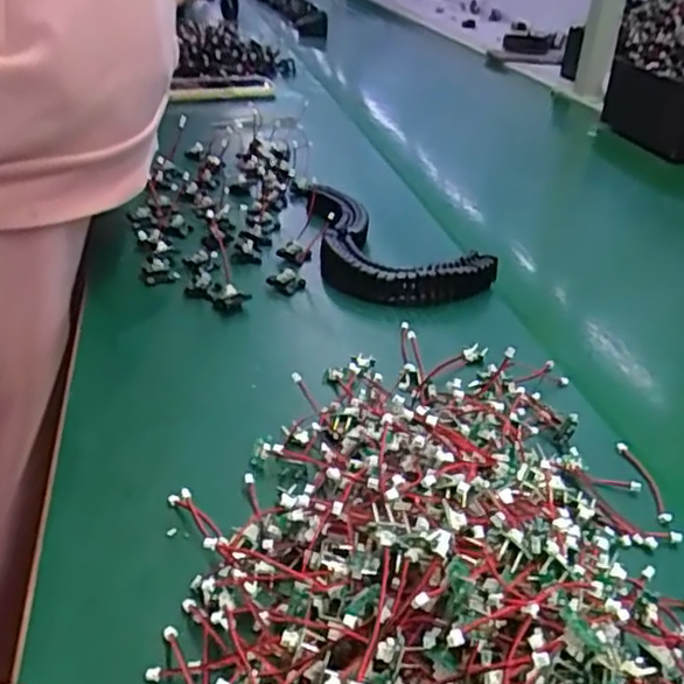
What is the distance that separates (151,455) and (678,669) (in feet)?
0.880

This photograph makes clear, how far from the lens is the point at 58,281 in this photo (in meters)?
0.501

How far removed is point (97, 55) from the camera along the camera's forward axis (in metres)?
0.390

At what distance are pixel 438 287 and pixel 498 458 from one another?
223 millimetres

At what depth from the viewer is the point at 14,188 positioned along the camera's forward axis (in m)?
0.423

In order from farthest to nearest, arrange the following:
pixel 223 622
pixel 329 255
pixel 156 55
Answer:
pixel 329 255, pixel 156 55, pixel 223 622

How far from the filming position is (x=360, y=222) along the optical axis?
0.589m

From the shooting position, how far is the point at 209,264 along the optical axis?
0.547m

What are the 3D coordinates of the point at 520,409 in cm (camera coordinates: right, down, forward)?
(10.0, 3.8, 40.3)

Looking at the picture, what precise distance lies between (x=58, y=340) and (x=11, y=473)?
121mm

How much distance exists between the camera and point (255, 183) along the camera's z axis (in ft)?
2.280

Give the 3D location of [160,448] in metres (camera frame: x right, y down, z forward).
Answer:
(-0.101, 0.060, 0.399)

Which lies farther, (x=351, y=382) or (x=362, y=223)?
(x=362, y=223)

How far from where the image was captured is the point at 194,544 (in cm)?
32.1

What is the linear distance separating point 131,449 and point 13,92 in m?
0.200

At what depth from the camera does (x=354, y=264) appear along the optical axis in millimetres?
533

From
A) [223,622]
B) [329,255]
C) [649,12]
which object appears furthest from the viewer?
[649,12]

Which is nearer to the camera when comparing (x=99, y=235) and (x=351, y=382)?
(x=351, y=382)

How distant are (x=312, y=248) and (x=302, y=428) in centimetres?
22.2

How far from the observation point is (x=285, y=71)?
1115mm

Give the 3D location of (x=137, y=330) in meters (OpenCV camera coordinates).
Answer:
(-0.141, -0.008, 0.493)

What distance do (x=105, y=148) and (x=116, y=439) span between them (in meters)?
0.182

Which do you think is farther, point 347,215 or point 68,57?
point 347,215
